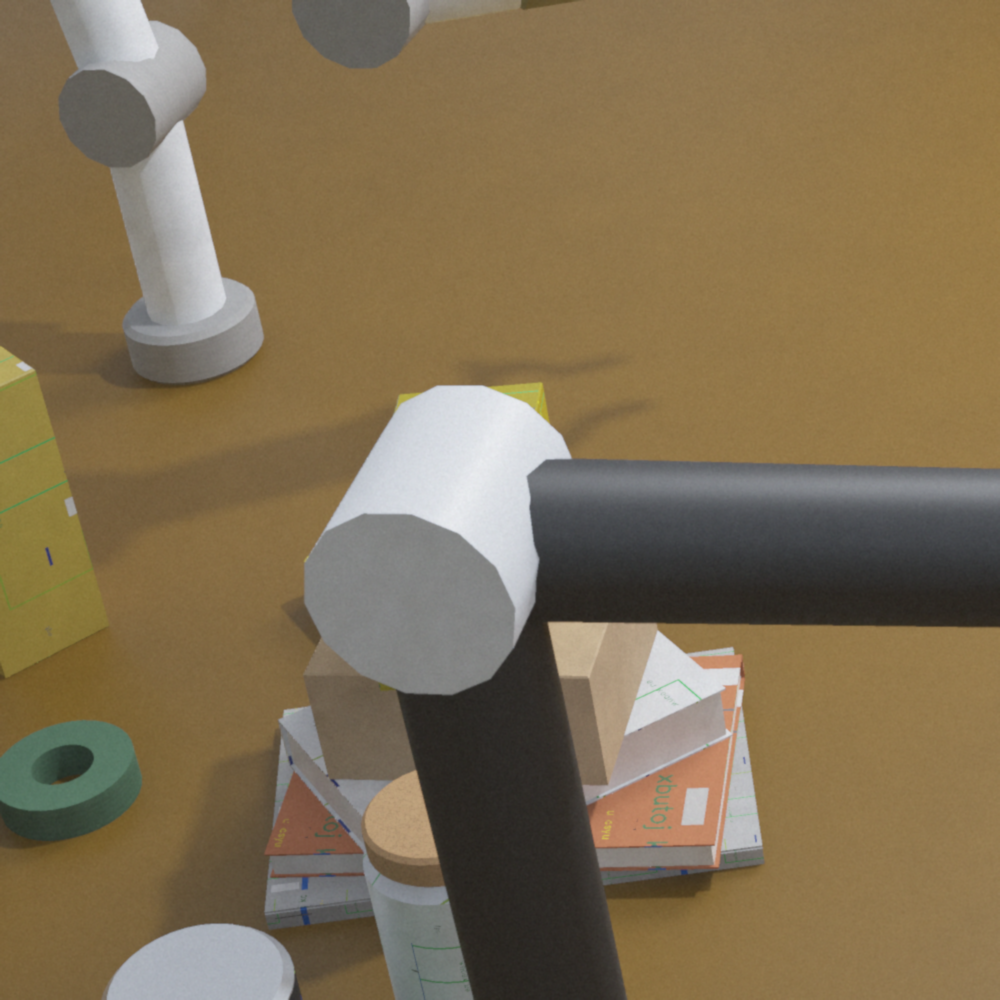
How far away from the viewer does the surface at column 110, row 227 sit?
[A] 269 centimeters [B] 191 centimeters [C] 136 centimeters
[B] 191 centimeters
How far is it from the surface at column 110, row 227 over to the surface at column 112, row 134?
[A] 31 centimeters [B] 59 centimeters
[A] 31 centimeters
Along the viewing direction, how far away is the surface at column 569, row 626?
[A] 255 centimeters [B] 120 centimeters [C] 543 centimeters
[B] 120 centimeters
